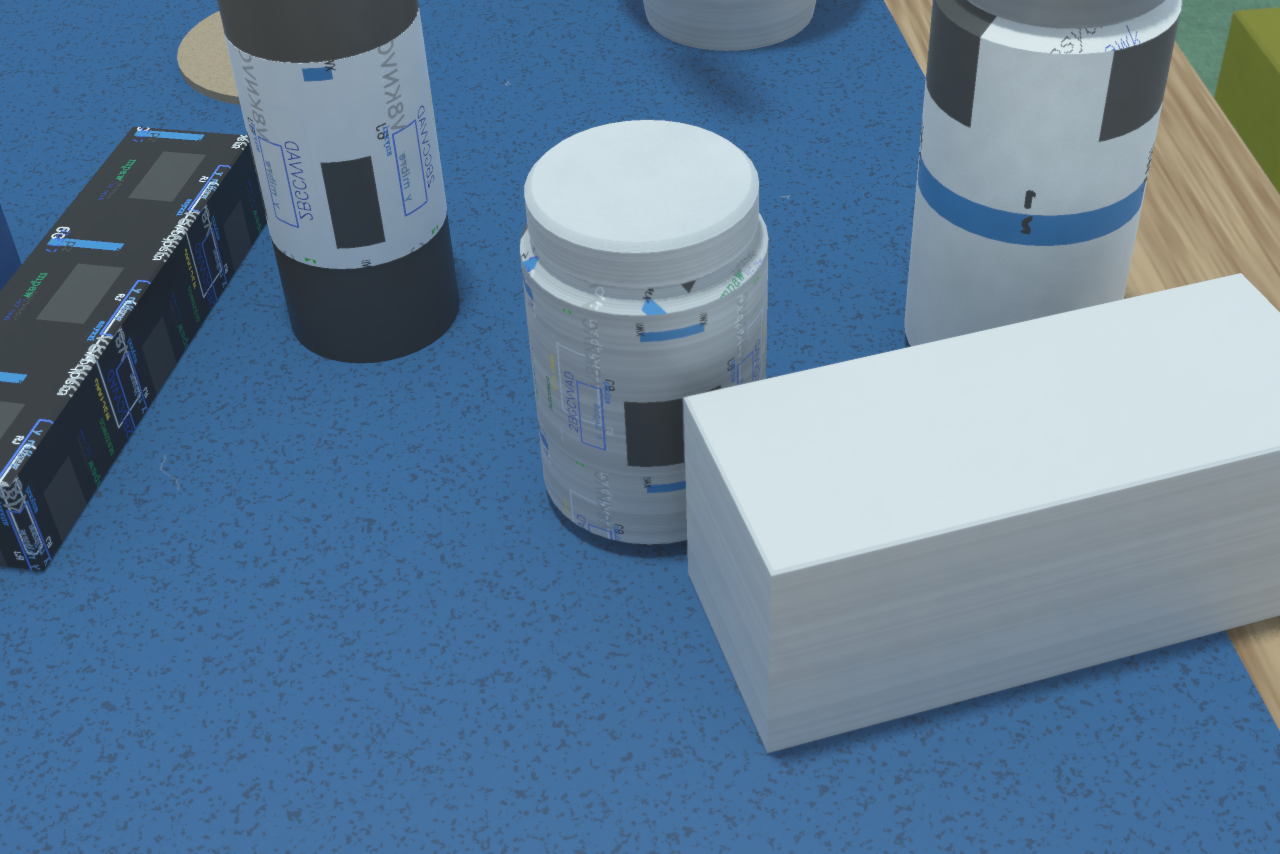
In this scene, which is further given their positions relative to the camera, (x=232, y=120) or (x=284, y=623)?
(x=232, y=120)

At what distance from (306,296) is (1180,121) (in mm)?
356

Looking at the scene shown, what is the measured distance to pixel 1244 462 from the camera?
410 mm

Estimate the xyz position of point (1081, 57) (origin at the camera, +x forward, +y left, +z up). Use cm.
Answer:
(44.5, -12.0, 10.1)

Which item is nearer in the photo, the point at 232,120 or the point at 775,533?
the point at 775,533

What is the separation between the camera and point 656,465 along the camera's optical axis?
461 mm

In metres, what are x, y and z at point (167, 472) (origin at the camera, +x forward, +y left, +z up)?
(0.523, 0.151, -0.015)

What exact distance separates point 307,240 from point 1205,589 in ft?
0.963

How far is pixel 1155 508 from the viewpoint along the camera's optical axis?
412mm

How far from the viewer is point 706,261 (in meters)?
0.424

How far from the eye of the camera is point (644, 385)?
44.2cm

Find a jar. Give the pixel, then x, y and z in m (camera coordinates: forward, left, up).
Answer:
[638,312], at (0.426, 0.000, 0.030)

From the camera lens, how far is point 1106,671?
0.448 metres

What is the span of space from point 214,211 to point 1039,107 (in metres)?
0.290

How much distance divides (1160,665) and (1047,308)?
0.116 m

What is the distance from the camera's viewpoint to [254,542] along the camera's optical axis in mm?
498

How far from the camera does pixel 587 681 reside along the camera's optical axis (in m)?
0.452

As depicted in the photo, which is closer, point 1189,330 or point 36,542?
point 1189,330
